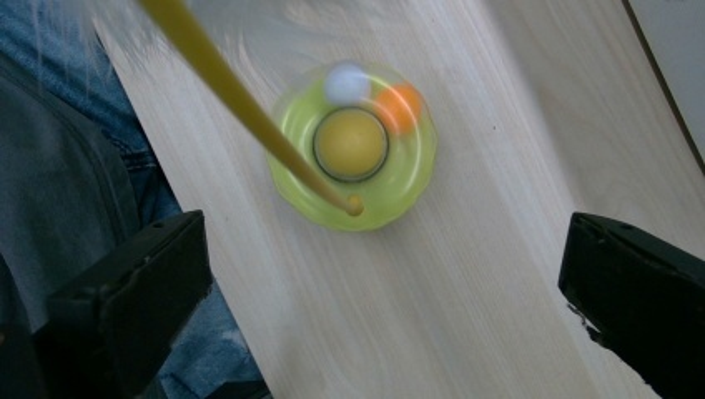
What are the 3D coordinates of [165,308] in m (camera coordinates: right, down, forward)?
(-0.036, 0.021, 0.070)

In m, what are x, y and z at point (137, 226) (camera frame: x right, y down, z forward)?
(-0.157, 0.020, 0.263)

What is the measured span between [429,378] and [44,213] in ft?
0.853

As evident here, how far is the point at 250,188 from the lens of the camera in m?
0.231

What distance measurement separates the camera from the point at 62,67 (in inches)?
10.46

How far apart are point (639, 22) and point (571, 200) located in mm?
115

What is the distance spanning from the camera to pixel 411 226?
9.01 inches

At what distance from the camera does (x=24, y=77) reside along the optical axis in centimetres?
25.5

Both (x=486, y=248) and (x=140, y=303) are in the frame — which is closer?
(x=140, y=303)

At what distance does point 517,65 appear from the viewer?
0.227 m

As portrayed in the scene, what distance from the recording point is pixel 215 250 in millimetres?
233

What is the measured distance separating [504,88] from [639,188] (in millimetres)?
106

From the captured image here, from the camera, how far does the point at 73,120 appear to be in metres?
0.251

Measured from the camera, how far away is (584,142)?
226 mm

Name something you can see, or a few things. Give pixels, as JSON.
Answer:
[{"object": "yellow-green toy", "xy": [353, 150]}]

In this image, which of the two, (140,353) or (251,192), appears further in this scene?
(251,192)

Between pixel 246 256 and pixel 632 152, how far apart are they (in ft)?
0.831
